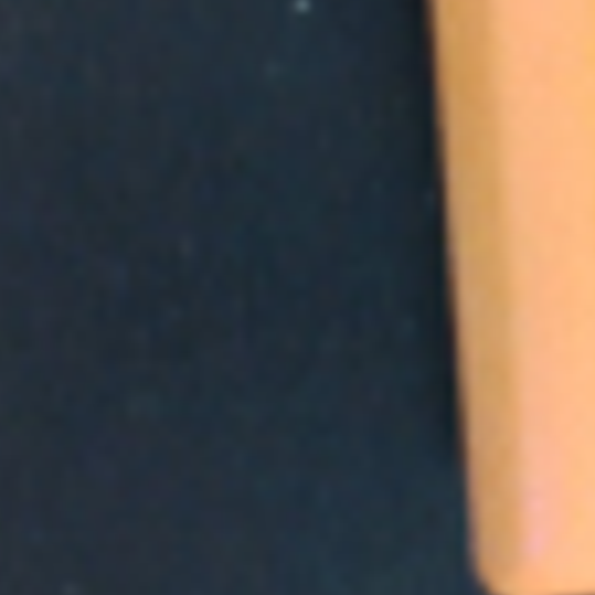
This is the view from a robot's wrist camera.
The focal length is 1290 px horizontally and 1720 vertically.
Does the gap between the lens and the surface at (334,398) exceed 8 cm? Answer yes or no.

yes

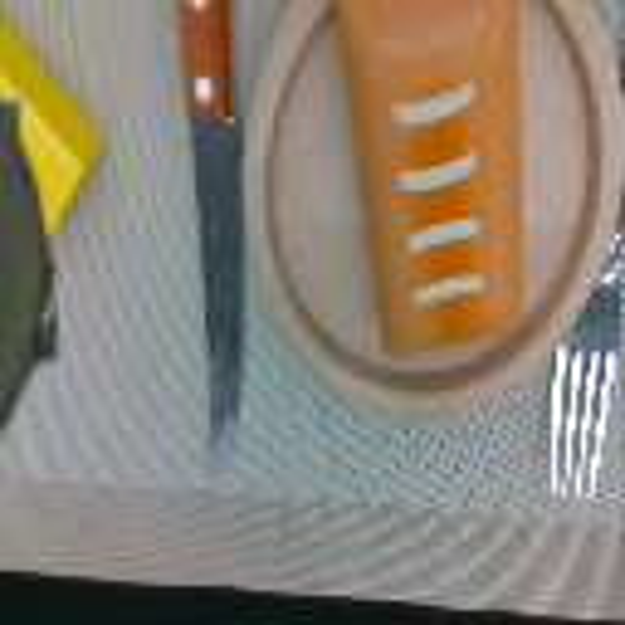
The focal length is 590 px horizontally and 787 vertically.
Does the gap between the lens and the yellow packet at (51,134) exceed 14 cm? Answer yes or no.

yes

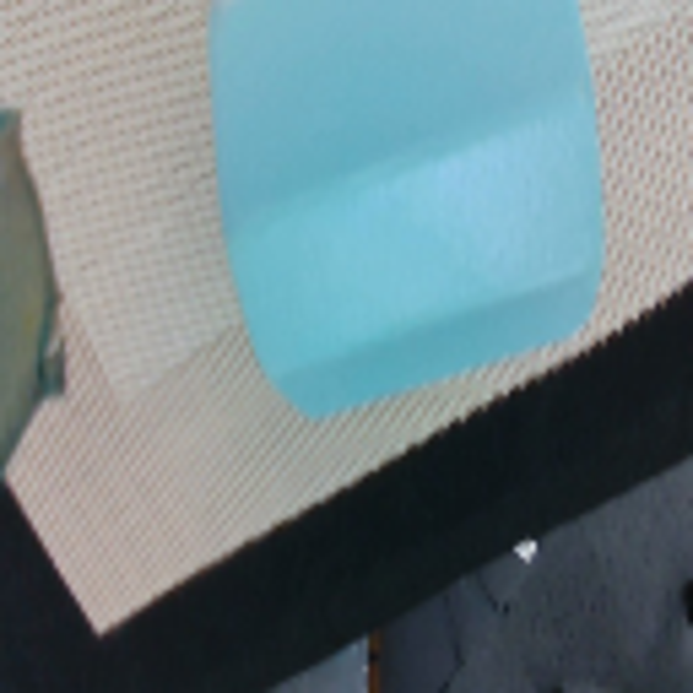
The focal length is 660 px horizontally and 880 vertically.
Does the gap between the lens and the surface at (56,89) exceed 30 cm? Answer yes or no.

no

